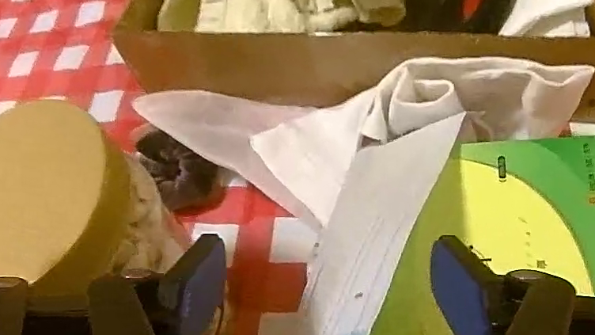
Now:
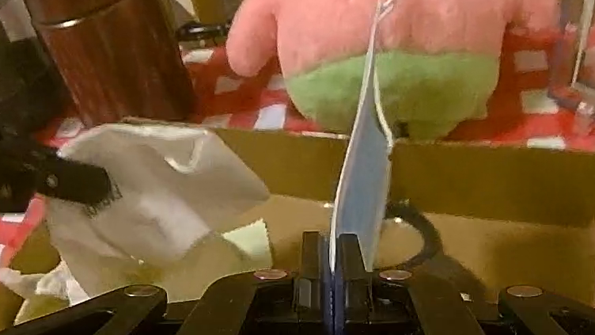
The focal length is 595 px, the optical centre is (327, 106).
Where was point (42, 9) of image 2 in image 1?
out of view
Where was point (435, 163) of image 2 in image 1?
out of view
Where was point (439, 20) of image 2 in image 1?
out of view
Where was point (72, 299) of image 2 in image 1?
out of view
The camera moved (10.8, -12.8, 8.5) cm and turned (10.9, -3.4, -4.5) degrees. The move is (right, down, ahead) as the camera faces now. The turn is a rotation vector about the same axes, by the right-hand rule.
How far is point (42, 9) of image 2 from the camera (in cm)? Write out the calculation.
Match in image 1: out of view, so can't triangulate
Depth by eye ≈ 43.0 cm
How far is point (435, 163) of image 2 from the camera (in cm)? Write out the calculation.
Match in image 1: out of view, so can't triangulate
Depth by eye ≈ 34.8 cm
